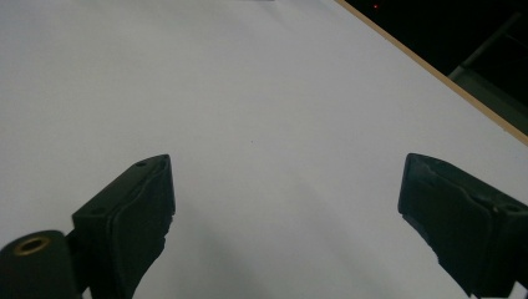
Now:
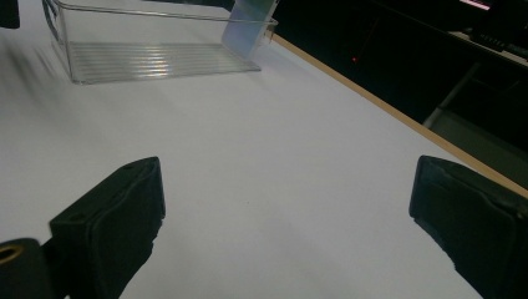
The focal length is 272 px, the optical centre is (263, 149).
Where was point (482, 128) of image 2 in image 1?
[503, 91]
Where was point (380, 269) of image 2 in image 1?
[394, 221]
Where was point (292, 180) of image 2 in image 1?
[305, 121]
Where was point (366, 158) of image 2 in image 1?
[387, 106]
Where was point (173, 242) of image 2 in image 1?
hidden
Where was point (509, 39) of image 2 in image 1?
out of view
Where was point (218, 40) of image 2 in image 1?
out of view
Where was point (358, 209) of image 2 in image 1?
[375, 159]
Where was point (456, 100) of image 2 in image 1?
[481, 58]
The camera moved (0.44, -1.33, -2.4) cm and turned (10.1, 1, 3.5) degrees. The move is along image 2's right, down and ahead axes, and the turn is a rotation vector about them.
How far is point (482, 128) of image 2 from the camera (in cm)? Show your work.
Same point in image 1: (503, 91)
Lens distortion: small
Without the rotation = (503, 91) rotated by (-10.1, -1, -3.5) degrees = (486, 127)
Disparity in x = 486 − 482 = 4 px, too small to triangulate
Depth ≈ 145.0 cm
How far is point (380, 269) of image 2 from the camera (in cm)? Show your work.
Same point in image 1: (394, 221)
Lens distortion: small
Without the rotation = (394, 221) rotated by (-10.1, -1, -3.5) degrees = (402, 266)
Disparity in x = 402 − 380 = 22 px
Pixels from centre = 402 − 263 = 139 px
Depth = (focal length × move right − pixels from centre × move ahead) ÷ disparity = (272 × 0.44 − 139 × (-2.4)) ÷ 22 = (119.68 − (-333.6)) ÷ 22 = 453.28 ÷ 22 = 20.6 cm
